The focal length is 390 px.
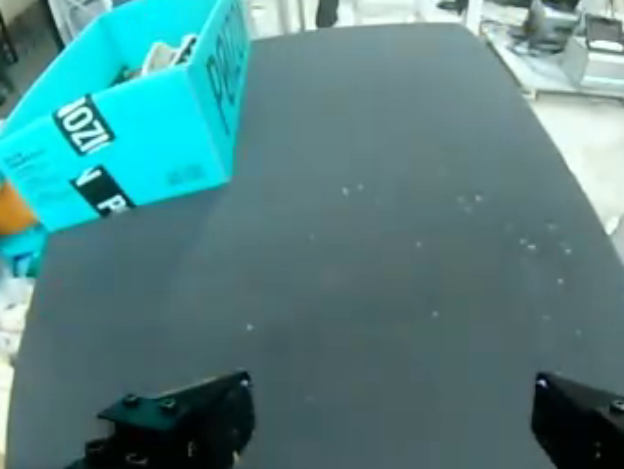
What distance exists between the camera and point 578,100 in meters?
1.615

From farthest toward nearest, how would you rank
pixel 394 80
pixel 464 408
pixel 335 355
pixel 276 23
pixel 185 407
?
1. pixel 276 23
2. pixel 394 80
3. pixel 335 355
4. pixel 464 408
5. pixel 185 407

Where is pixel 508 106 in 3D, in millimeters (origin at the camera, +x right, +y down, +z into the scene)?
(265, -183, 472)

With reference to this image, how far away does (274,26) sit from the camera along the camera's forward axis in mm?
1384

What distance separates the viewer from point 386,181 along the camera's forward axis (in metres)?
0.410

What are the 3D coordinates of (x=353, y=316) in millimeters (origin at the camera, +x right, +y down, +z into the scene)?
(34, 69, 322)

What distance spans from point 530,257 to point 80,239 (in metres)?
0.520

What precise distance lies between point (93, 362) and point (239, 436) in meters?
0.326

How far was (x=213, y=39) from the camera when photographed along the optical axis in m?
0.411

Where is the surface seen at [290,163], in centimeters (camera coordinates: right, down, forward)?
(-2.6, -8.2, 45.1)

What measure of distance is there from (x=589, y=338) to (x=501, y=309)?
8.8 cm

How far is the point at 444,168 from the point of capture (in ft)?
1.348

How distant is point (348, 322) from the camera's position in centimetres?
32.1

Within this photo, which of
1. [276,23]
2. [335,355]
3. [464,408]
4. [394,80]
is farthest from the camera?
[276,23]

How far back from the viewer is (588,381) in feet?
0.799

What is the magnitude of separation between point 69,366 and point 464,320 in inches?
15.50

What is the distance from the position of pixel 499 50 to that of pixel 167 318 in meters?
2.184

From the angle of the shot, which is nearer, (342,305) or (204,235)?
(342,305)

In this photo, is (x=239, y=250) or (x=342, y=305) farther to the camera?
(x=239, y=250)

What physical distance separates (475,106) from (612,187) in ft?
4.112

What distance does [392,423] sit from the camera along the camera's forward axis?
0.263m

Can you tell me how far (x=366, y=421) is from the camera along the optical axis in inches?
10.53
